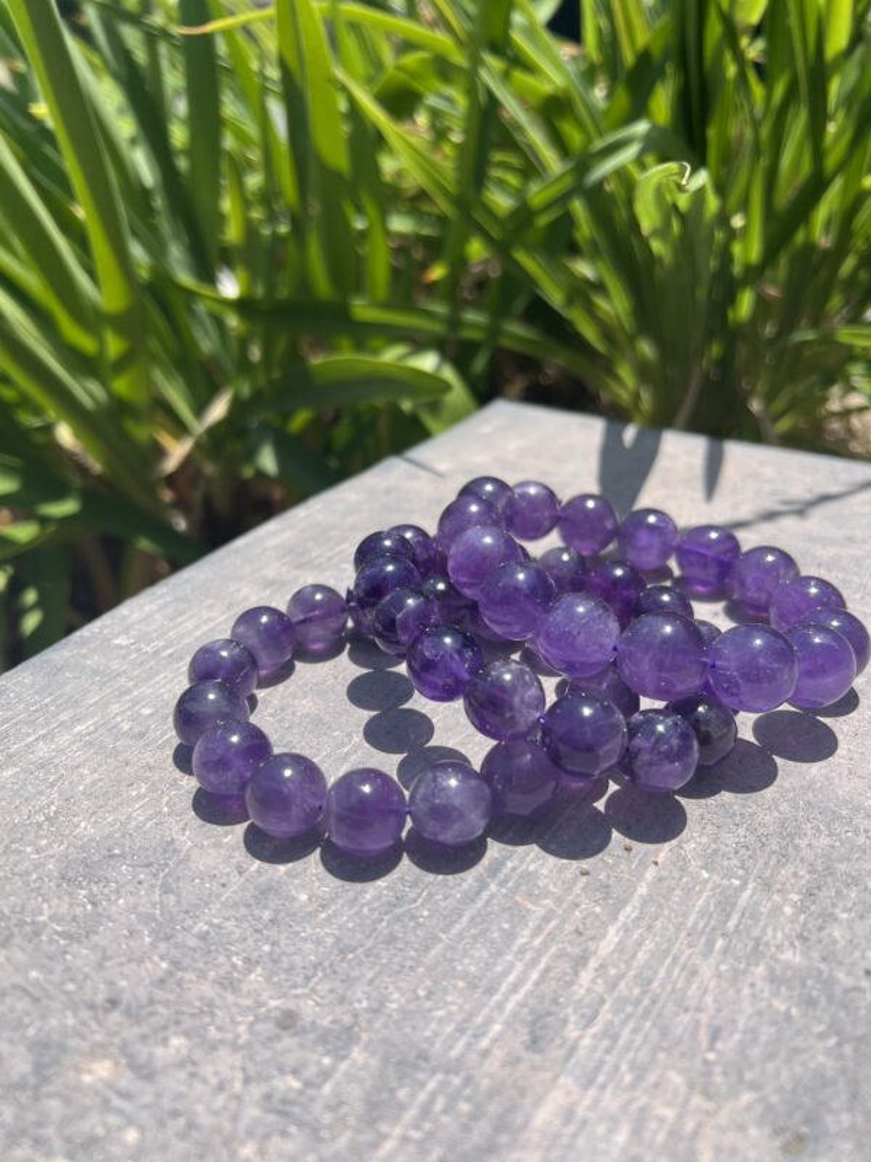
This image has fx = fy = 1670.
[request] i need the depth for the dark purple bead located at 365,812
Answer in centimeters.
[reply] 21.2
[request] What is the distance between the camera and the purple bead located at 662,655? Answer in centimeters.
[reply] 23.0
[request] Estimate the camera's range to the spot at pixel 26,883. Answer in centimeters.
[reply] 21.0
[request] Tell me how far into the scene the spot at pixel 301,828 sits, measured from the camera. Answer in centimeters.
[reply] 21.7
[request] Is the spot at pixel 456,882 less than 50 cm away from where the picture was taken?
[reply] yes
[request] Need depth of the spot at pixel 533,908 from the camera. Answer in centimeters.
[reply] 20.9
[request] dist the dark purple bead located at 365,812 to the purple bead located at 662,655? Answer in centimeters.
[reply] 4.8
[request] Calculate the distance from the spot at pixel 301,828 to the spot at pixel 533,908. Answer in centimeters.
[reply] 3.2
